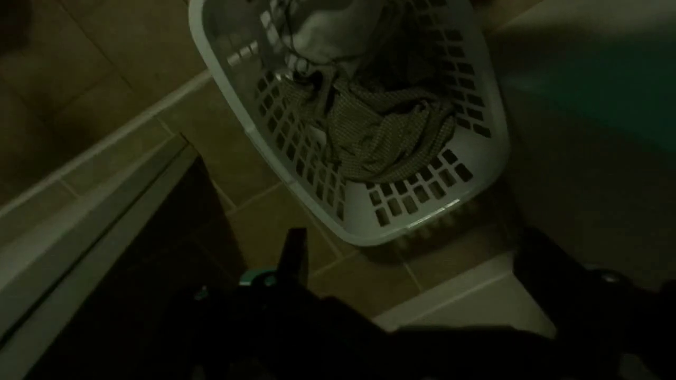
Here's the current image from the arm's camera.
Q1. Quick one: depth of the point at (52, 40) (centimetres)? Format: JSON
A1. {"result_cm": 90.1}

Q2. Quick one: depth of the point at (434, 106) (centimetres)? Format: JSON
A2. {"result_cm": 86.9}

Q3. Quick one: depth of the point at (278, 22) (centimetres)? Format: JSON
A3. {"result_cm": 82.0}

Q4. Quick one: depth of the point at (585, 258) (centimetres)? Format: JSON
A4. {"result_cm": 79.9}

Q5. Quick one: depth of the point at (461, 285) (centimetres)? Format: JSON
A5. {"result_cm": 136.3}

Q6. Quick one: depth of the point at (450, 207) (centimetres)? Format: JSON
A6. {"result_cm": 82.8}

